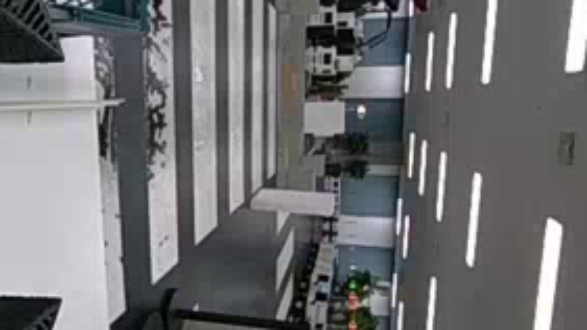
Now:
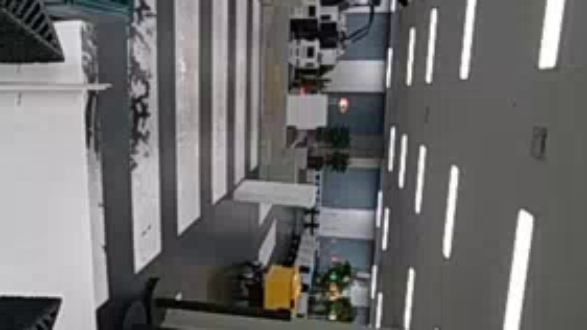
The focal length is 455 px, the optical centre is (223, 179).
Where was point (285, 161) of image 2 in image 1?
[302, 169]
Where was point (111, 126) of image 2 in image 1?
[128, 137]
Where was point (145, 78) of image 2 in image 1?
[161, 88]
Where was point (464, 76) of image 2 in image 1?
[486, 80]
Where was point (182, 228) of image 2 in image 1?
[200, 238]
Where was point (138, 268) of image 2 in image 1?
[156, 278]
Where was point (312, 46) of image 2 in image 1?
[329, 53]
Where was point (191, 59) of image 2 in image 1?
[207, 68]
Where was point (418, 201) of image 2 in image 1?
[439, 209]
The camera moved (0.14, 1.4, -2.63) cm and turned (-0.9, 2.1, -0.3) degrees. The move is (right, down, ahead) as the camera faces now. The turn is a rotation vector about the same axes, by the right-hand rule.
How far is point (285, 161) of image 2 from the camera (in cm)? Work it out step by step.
In image 1: (302, 169)
Lens distortion: small
With the camera's turn undone = (302, 169) rotated by (0.9, -2.1, 0.3) degrees = (285, 162)
Shift in y = 162 - 161 = 1 px, too small to triangulate
Estimated depth ≈ 791.8 cm
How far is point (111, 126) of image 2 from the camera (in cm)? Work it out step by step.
In image 1: (128, 137)
Lens distortion: small
With the camera's turn undone = (128, 137) rotated by (0.9, -2.1, 0.3) degrees = (111, 129)
Shift in y = 129 - 126 = 3 px, too small to triangulate
Estimated depth ≈ 229.0 cm
